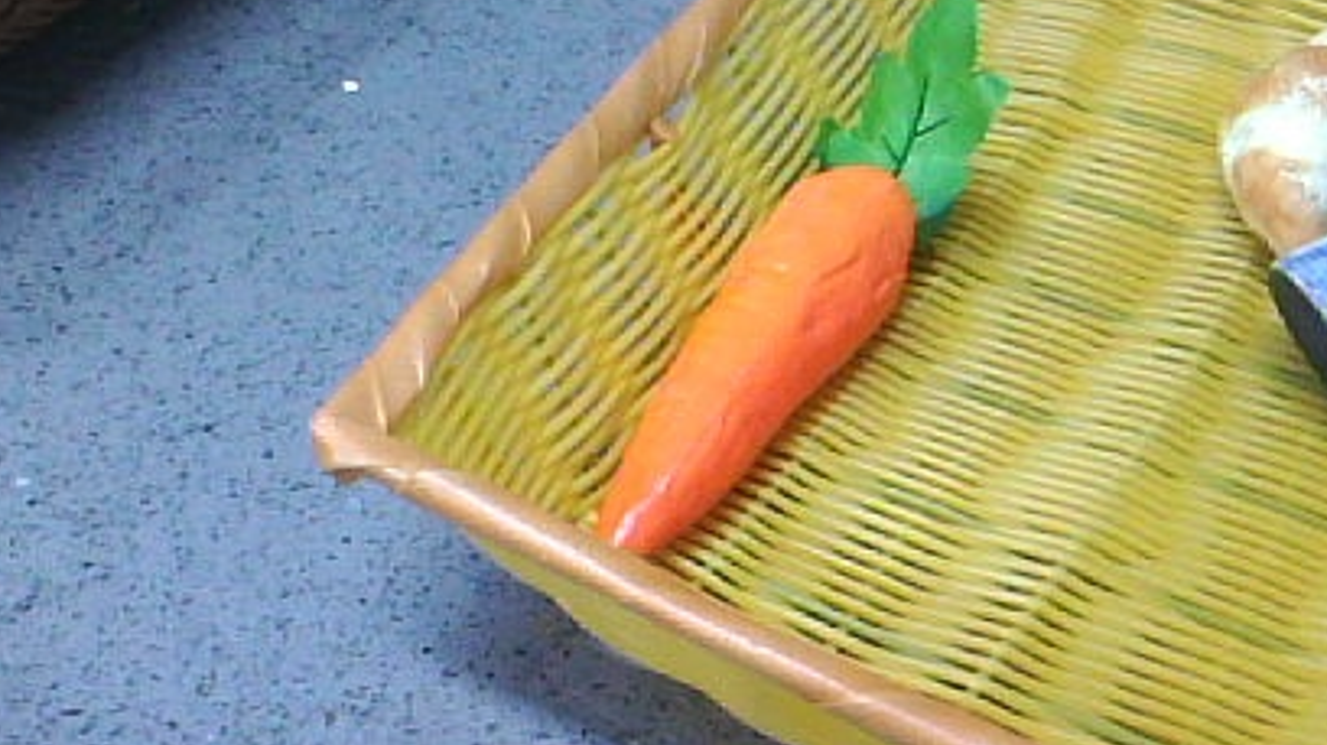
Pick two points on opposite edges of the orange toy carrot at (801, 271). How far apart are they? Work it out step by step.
Real span ≈ 3.9 cm
Opposite edges: (749, 235), (880, 325)
Apparent span = √((880 − 749)² + (325 − 235)²) = 159 px
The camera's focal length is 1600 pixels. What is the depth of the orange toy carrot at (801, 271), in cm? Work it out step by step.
Distance = focal length × real span ÷ apparent span = 1600 × 3.9 ÷ 159 = 39.2 cm
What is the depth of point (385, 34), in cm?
51.6
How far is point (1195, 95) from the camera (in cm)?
49.3
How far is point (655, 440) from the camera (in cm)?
36.0
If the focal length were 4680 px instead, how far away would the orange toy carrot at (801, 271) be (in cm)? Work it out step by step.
Distance = focal length × real span ÷ apparent span = 4680 × 3.9 ÷ 159 = 114.8 cm
